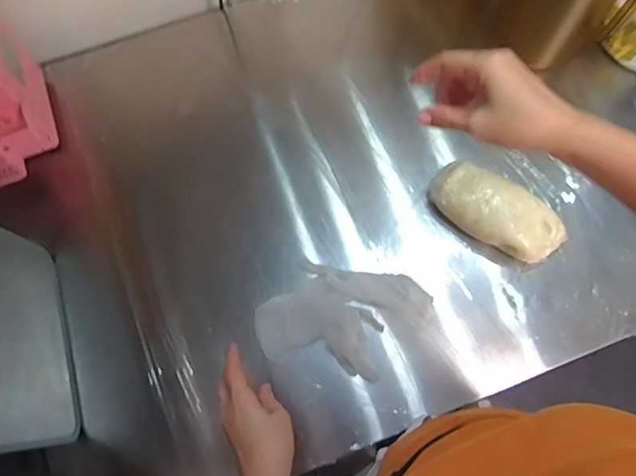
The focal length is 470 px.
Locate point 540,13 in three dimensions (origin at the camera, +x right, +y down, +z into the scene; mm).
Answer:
(434, -438, 930)

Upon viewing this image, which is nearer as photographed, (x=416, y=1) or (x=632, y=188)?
(x=632, y=188)

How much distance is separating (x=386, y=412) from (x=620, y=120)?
26.93 inches

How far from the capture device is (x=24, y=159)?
75.2cm

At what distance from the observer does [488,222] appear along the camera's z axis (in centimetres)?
70.7

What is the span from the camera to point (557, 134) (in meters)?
0.374

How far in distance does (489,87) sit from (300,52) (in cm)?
72.2

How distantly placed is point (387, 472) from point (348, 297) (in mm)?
252

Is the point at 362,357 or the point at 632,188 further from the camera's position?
the point at 362,357

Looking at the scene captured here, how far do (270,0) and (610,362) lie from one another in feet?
4.322

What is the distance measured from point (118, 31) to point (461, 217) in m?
0.754

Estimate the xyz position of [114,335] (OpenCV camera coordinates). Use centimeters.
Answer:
(-37.6, 18.2, 87.2)

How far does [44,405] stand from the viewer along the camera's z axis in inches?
23.97

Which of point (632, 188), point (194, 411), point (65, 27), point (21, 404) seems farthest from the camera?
point (65, 27)

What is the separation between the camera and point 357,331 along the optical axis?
0.674 m

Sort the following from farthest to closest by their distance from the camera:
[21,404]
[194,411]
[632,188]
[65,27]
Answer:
[65,27] → [194,411] → [21,404] → [632,188]

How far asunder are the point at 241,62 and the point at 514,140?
77.7cm

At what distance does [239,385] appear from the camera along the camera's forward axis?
49.4 centimetres

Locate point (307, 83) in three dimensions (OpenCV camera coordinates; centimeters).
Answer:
(-2.3, -34.3, 105.5)

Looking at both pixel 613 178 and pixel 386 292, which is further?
pixel 386 292

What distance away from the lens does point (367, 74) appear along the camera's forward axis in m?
1.014

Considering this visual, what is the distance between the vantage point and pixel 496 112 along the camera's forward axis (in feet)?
1.257

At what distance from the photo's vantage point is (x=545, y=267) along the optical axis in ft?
2.360
